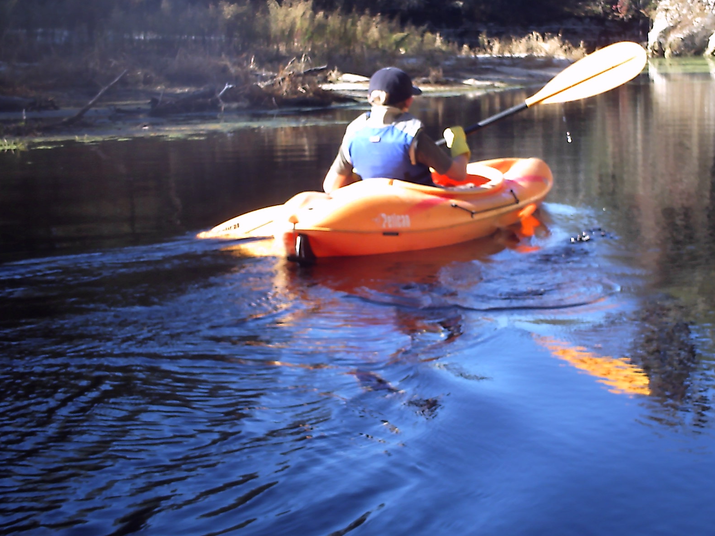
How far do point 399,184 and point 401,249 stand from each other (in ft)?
1.32

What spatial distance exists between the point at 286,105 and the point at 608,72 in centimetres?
1014

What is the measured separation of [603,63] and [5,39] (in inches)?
495

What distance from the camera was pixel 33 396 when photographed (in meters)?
3.98

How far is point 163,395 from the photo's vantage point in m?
3.98

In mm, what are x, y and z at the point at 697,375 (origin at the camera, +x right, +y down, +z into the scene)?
(1342, 423, 4107)

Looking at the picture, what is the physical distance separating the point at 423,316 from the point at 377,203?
134 cm

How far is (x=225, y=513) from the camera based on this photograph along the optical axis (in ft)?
9.82

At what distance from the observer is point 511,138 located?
14.2 metres

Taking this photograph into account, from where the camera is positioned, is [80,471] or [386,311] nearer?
[80,471]

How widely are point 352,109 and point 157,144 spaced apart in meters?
5.74

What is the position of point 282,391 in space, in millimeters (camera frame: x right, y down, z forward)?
(-281, 467, 4022)

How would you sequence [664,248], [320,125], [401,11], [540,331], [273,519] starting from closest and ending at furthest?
[273,519] < [540,331] < [664,248] < [320,125] < [401,11]

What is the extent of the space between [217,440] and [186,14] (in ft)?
62.2

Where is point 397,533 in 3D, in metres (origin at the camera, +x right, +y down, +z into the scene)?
(0.11, 0.72, 2.88)

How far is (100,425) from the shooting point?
12.0 ft

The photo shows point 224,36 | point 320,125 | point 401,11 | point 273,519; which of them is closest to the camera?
point 273,519

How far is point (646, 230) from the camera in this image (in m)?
7.09

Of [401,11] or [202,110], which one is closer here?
[202,110]

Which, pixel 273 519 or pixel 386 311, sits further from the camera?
pixel 386 311

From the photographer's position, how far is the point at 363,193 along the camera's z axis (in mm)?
6351

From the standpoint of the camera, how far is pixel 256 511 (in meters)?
3.01

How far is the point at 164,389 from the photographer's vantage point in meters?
4.05
